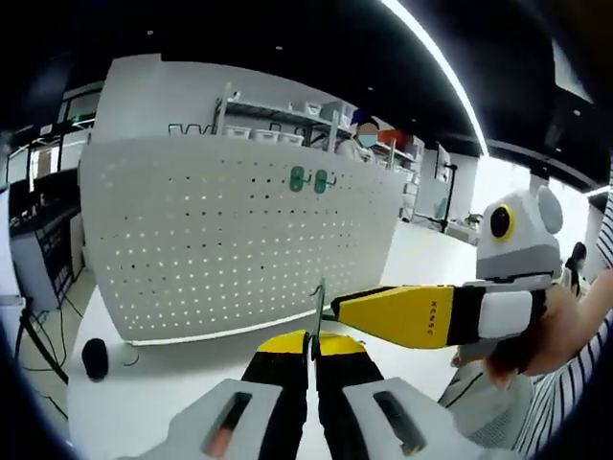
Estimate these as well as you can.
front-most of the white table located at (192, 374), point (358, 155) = white table located at (192, 374)
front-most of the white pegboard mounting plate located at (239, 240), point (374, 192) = white pegboard mounting plate located at (239, 240)
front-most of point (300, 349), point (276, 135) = point (300, 349)
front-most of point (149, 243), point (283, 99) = point (149, 243)
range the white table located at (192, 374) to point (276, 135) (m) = 2.38
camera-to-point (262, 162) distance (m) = 0.30
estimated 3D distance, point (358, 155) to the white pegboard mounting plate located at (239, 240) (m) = 1.66
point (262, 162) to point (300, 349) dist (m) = 0.28
